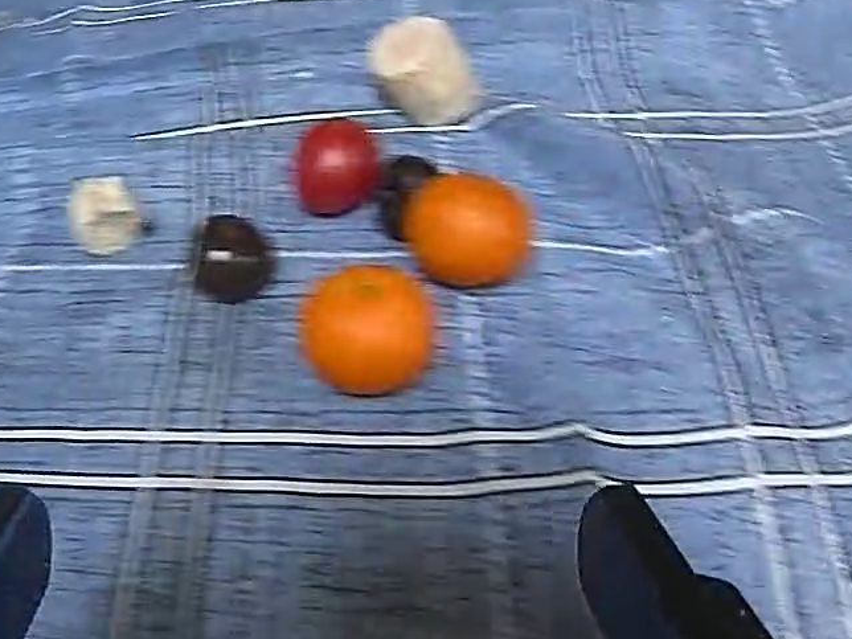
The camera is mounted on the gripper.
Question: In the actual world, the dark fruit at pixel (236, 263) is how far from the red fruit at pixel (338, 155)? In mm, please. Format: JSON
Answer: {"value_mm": 50}

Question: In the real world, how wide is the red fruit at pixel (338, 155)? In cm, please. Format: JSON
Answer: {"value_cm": 2.8}

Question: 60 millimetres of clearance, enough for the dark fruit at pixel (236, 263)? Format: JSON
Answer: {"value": true}

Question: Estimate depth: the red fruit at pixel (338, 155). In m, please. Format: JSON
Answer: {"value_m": 0.255}

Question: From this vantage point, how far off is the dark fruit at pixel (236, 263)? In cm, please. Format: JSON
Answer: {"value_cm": 23.6}

